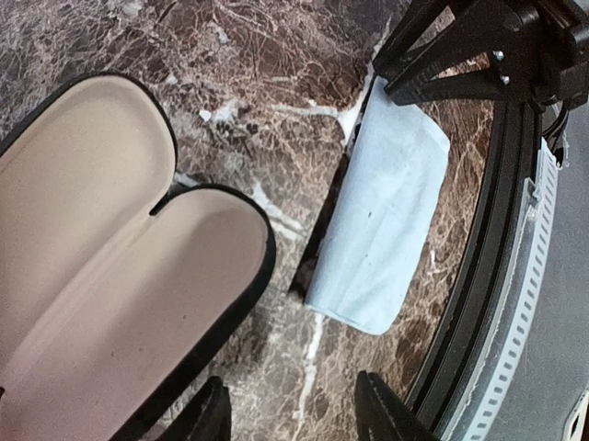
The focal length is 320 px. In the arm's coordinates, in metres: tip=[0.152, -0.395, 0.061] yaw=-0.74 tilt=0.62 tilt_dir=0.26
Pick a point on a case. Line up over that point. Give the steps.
Case: pixel (130, 279)
Spot straight below the gripper: (256, 349)
Error right in the image: about -0.052 m
Error up in the image: about 0.035 m
Image right, in the arm's axes = (cos(yaw), sin(yaw)) = (cos(-0.74), sin(-0.74)) = (0.738, -0.674)
Image up, in the arm's axes = (-sin(yaw), cos(yaw)) = (0.674, 0.738)
Move = error right * image right + error up * image up = -0.052 * (0.738, -0.674) + 0.035 * (0.674, 0.738) = (-0.015, 0.061) m
New position = tip + move = (0.152, -0.395) + (-0.015, 0.061) = (0.137, -0.334) m
Length of the move = sqrt((-0.015)^2 + 0.061^2) = 0.063 m
Already lined up (within 0.02 m)? 0.063 >= 0.02, so no
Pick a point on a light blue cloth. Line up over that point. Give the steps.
Light blue cloth: pixel (379, 227)
Spot straight below the gripper: (256, 349)
Error right in the image: about 0.065 m
Error up in the image: about 0.057 m
Image right, in the arm's axes = (cos(yaw), sin(yaw)) = (cos(-0.74), sin(-0.74)) = (0.738, -0.674)
Image up, in the arm's axes = (-sin(yaw), cos(yaw)) = (0.674, 0.738)
Move = error right * image right + error up * image up = 0.065 * (0.738, -0.674) + 0.057 * (0.674, 0.738) = (0.086, -0.002) m
New position = tip + move = (0.152, -0.395) + (0.086, -0.002) = (0.238, -0.397) m
Length of the move = sqrt(0.086^2 + (-0.002)^2) = 0.086 m
Already lined up (within 0.02 m)? 0.086 >= 0.02, so no
